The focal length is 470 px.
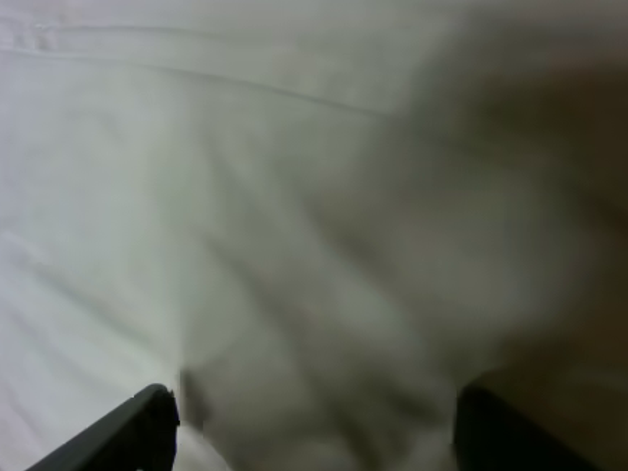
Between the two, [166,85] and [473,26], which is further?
[166,85]

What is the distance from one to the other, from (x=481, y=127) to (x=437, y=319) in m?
0.041

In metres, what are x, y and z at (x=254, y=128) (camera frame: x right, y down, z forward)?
(-0.015, -0.026, 0.116)

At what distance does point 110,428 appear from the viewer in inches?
2.77

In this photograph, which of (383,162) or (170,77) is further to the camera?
(170,77)

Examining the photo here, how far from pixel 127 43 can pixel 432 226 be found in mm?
97

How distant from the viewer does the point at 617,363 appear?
0.287 ft

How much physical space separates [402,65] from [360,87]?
10 millimetres

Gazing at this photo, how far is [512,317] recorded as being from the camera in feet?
0.311

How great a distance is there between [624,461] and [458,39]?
89mm

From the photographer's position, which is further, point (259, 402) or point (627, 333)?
point (259, 402)

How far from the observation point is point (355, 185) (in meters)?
0.107

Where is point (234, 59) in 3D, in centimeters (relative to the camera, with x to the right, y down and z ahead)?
(-2.0, -4.4, 11.7)

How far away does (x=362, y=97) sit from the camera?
0.104 meters

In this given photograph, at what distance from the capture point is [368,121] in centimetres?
10.4

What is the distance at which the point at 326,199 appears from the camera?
0.112 meters

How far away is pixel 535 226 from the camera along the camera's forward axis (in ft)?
0.300

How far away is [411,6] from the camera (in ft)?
0.319

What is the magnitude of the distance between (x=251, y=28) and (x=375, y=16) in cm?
3.1

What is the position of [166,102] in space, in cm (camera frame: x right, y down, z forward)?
(-4.0, -3.6, 12.6)
